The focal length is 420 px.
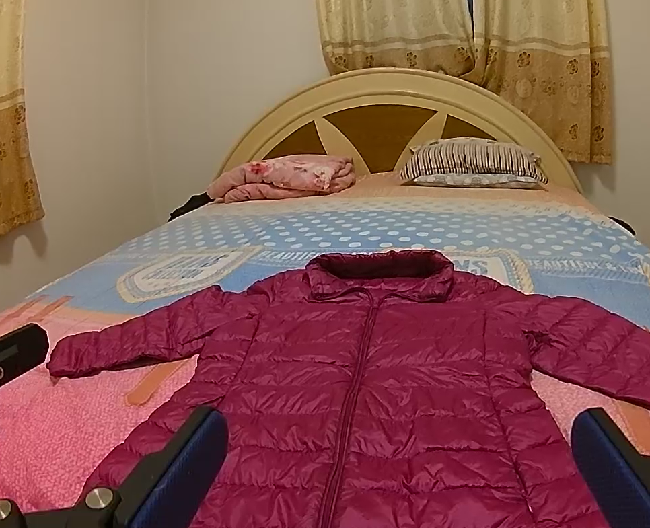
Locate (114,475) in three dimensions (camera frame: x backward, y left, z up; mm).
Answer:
(-305, 200, -182)

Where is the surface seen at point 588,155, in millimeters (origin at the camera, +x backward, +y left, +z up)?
(-1573, -1178, 526)

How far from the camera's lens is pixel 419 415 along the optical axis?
353 mm

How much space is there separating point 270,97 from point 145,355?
178.5cm

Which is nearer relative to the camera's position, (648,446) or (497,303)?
(648,446)

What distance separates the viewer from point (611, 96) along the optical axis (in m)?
1.48

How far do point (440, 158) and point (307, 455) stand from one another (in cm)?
145.9

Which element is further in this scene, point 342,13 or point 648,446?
point 342,13

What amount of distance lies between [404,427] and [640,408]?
9.73 inches

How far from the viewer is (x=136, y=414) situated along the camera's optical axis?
1.371 feet

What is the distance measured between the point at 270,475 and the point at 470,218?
93.8 centimetres

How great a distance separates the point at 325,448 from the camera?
1.075ft

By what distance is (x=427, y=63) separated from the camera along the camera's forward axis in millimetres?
1741

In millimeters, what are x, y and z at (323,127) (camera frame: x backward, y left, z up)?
(-1940, 20, 660)

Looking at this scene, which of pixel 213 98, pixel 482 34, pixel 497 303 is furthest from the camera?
pixel 213 98

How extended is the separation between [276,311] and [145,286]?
394 millimetres

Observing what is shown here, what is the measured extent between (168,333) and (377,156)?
5.091 ft

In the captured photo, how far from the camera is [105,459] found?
32.2cm

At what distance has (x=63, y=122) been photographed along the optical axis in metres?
1.65

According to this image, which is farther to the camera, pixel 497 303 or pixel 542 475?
pixel 497 303

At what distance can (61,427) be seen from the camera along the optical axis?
400 mm

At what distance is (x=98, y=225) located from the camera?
1.95 meters

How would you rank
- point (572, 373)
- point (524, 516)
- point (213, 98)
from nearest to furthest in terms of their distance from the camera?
point (524, 516) → point (572, 373) → point (213, 98)
